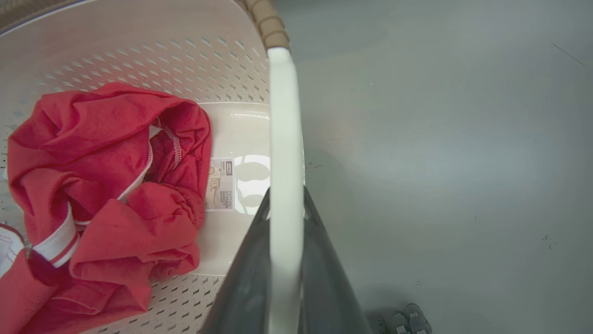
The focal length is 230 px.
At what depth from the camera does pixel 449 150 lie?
1.059 feet
